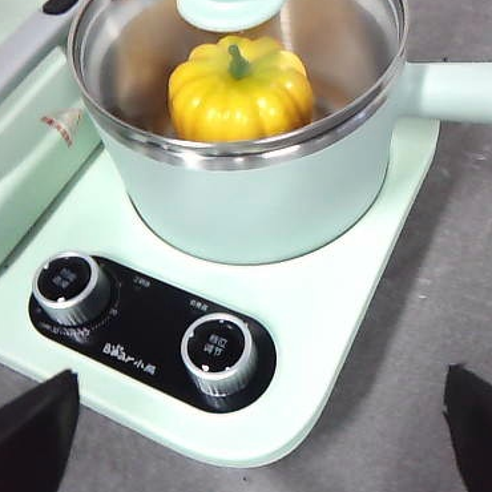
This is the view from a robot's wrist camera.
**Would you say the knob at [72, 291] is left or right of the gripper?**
Left

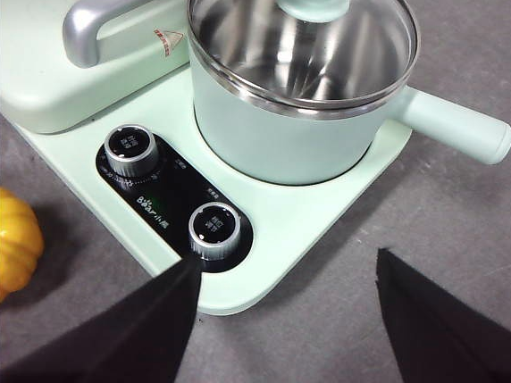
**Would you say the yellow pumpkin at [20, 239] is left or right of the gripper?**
Left

